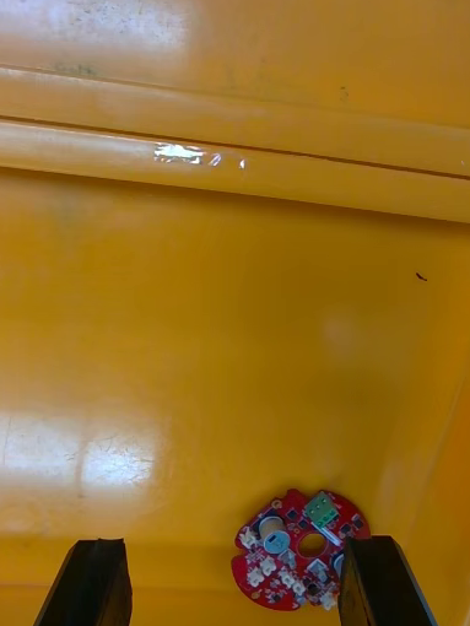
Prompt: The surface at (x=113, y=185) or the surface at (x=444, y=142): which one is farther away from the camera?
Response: surface at (x=113, y=185)

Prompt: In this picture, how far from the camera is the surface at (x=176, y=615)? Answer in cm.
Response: 30.7

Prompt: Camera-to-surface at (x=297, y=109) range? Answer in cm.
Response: 16.6

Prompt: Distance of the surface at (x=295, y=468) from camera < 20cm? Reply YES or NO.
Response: NO

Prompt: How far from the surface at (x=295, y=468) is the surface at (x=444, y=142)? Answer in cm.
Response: 19.9

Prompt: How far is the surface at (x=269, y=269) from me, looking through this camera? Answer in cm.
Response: 24.7

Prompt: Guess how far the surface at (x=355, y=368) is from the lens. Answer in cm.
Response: 26.9

